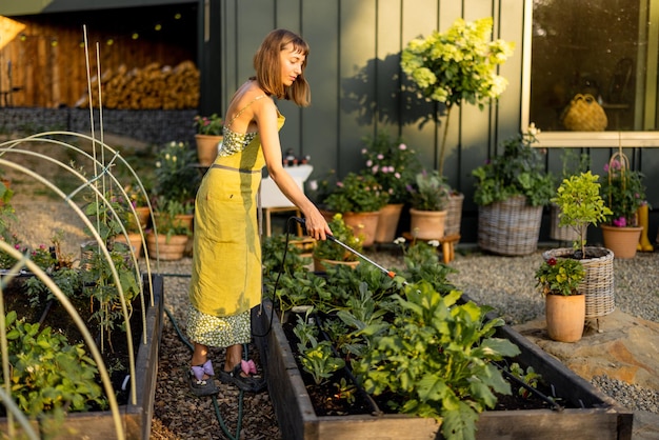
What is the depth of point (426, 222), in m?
6.820
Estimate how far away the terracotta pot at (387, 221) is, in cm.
716.0
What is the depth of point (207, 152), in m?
7.076
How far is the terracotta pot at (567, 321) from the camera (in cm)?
459.8
